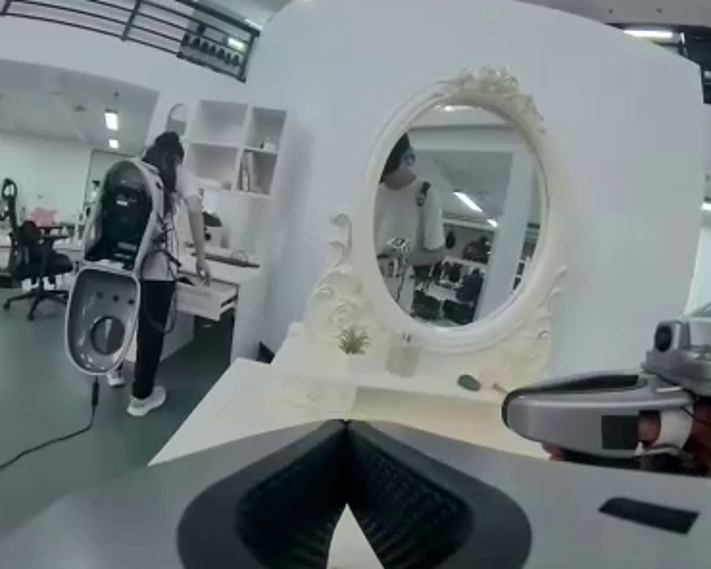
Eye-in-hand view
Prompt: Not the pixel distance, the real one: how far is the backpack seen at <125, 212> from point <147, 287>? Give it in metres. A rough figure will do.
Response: about 0.4 m

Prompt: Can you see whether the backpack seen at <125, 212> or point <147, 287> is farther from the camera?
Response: point <147, 287>

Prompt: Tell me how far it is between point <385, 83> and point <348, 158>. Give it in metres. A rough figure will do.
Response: about 0.5 m

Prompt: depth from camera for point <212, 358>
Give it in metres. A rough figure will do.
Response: about 2.1 m

